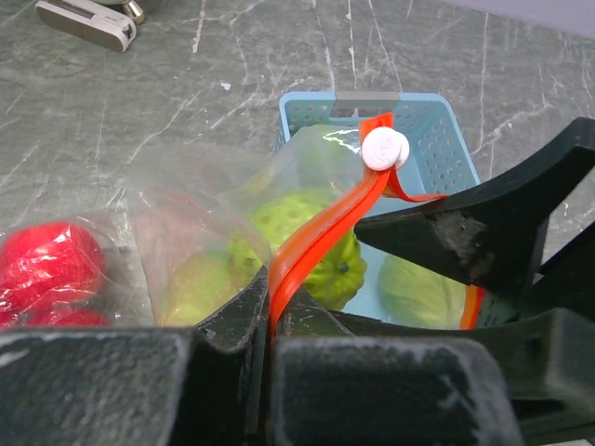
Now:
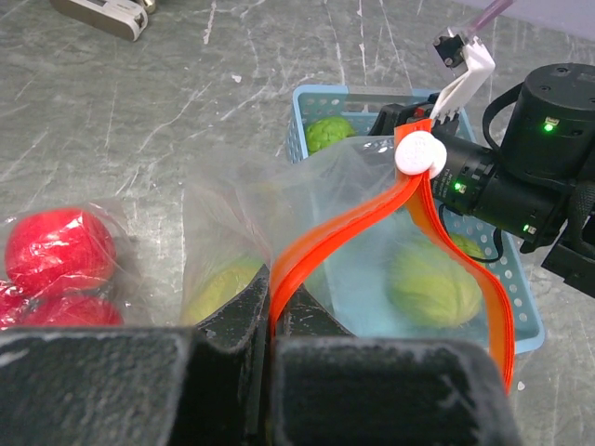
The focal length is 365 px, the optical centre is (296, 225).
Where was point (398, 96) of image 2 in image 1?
[386, 100]
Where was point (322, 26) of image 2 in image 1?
[311, 31]
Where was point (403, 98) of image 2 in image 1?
[392, 103]
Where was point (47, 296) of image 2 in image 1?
[36, 311]
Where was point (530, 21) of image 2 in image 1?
[521, 20]
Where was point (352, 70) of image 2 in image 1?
[342, 74]
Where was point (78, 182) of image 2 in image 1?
[69, 194]
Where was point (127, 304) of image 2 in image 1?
[117, 315]
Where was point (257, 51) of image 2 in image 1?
[246, 58]
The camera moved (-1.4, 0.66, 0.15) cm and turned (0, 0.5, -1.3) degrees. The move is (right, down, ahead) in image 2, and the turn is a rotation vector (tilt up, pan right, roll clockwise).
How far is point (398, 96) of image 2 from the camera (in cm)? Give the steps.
Match in image 1: (386, 100)
Lens distortion: small
With the camera's turn undone = (386, 100) rotated by (0, -0.5, 1.3) degrees = (385, 102)
Disparity in x = 385 − 398 = -13 px
Pixels from centre = 385 − 296 = 89 px
Depth = (focal length × move right − pixels from centre × move ahead) / disparity = (365 × (-1.4) − 89 × 0.15) / (-13) = (-511 − 13.35) / (-13) = -524.35 / (-13) = 40.3 cm
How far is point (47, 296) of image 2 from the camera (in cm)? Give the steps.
Match in image 1: (36, 311)
Lens distortion: small
With the camera's turn undone = (36, 311) rotated by (0, -0.5, 1.3) degrees = (29, 306)
Disparity in x = 29 − 47 = -18 px
Pixels from centre = 29 − 296 = -267 px
Depth = (focal length × move right − pixels from centre × move ahead) / disparity = (365 × (-1.4) − (-267) × 0.15) / (-18) = (-511 − (-40.05)) / (-18) = -470.95 / (-18) = 26.2 cm
